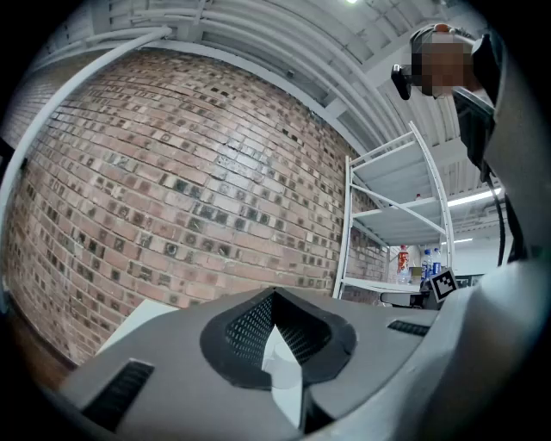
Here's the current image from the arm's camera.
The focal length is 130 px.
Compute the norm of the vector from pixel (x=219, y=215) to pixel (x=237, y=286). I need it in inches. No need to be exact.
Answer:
12 in
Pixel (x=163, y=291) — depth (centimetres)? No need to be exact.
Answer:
35 cm
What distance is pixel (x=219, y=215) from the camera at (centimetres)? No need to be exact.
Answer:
51 cm
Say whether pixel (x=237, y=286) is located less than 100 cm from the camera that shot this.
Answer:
Yes
